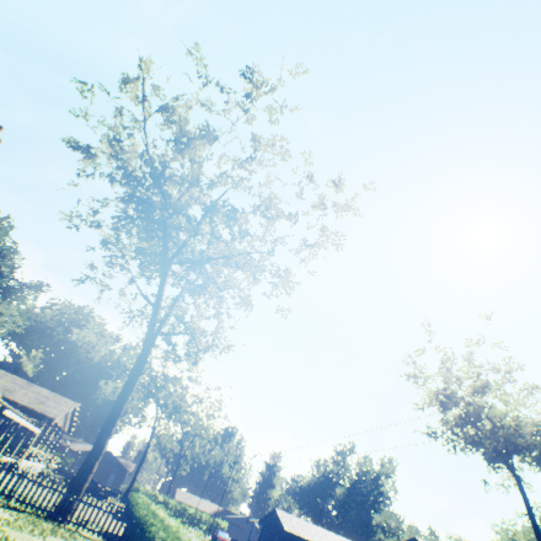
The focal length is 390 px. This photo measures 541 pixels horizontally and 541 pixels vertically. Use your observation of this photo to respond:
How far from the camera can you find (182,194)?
2036 centimetres

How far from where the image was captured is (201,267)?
20574 mm

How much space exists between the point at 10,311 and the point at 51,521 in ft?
169

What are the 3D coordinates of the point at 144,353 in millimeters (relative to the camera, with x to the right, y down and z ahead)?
(-6754, 4511, 21019)

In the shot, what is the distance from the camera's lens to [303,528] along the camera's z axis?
168 ft

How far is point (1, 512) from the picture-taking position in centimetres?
1377

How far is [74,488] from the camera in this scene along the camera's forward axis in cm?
1733

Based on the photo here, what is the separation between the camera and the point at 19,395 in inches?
1256

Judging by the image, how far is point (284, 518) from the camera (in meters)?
51.7

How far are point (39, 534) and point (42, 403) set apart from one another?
906 inches

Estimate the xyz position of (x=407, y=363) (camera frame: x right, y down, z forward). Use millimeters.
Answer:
(10170, 6948, 28834)

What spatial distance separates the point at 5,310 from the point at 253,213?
2051 inches

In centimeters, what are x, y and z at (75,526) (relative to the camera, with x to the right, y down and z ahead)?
(-874, 1154, 1730)

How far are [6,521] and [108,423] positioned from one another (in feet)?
21.5

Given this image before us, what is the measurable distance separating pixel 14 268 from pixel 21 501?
63.0 meters

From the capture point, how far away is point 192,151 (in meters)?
20.4

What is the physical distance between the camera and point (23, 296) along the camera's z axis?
66535 mm
